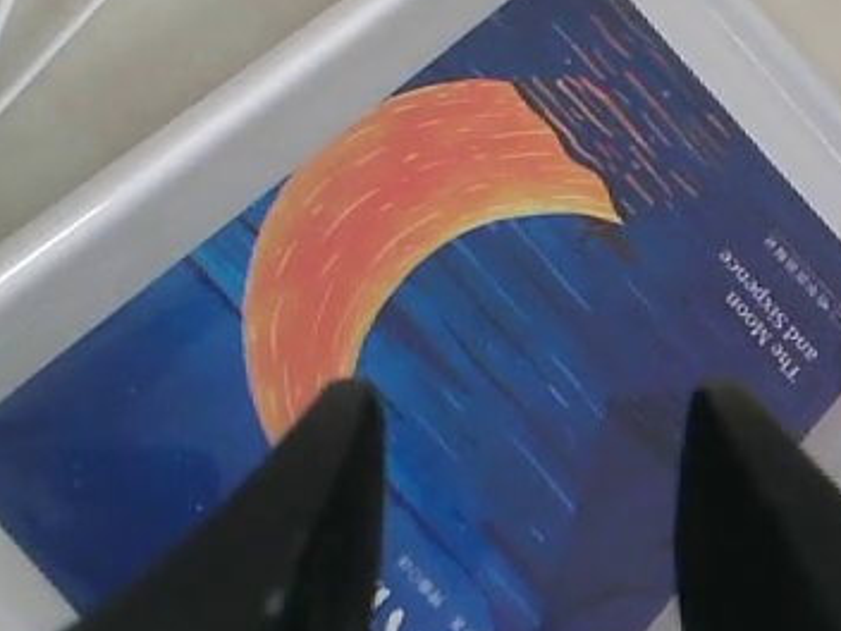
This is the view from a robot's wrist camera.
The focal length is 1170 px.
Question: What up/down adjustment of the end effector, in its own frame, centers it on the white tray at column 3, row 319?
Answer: 6.1 cm down

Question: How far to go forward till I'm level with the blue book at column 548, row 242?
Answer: Approximately 18.8 cm

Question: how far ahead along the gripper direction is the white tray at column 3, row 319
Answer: Approximately 14.4 cm

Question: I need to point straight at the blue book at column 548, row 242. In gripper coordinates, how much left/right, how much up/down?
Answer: 0.3 cm right, 6.2 cm down

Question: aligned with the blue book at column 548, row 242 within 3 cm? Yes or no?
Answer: No

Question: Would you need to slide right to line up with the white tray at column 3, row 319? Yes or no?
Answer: No

